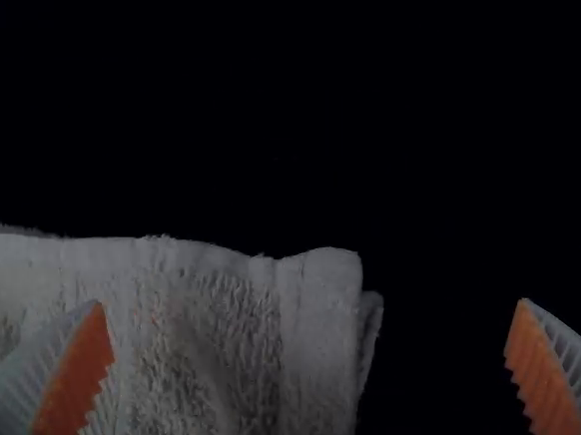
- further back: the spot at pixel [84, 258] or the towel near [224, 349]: the spot at pixel [84, 258]
